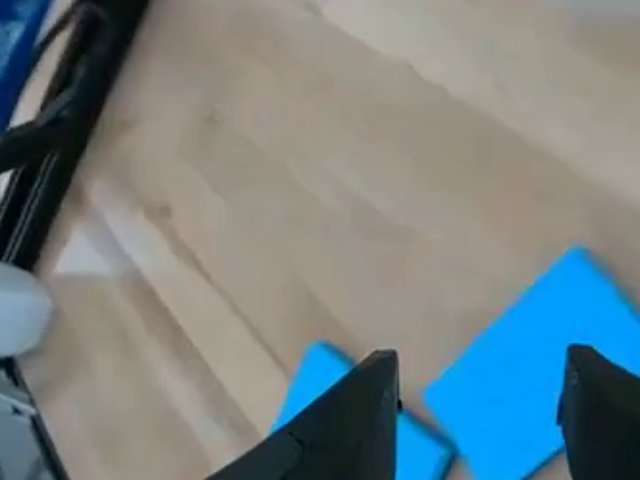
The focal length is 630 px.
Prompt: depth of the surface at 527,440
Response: about 10.0 in

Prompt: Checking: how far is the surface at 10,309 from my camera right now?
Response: about 22.6 in

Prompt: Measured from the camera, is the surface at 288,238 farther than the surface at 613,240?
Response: yes

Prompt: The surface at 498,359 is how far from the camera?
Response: about 10.6 in

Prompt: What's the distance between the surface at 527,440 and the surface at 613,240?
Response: about 3.8 in

